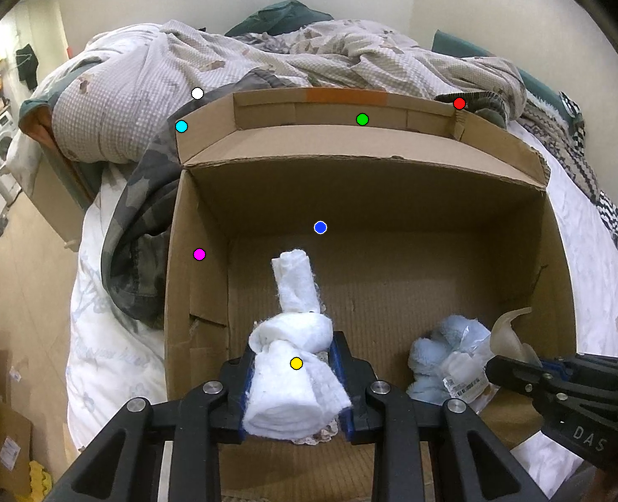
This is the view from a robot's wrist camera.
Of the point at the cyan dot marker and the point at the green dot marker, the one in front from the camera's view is the point at the cyan dot marker.
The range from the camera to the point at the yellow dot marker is 8 centimetres.
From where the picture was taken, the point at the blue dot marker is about 22 centimetres away.
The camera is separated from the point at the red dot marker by 27 centimetres.
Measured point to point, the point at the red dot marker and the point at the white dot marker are 37 centimetres apart.
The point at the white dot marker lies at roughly 31 centimetres from the camera.
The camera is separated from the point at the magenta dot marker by 15 centimetres.
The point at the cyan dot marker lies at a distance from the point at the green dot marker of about 22 centimetres.
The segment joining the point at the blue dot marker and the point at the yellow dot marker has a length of 15 centimetres.
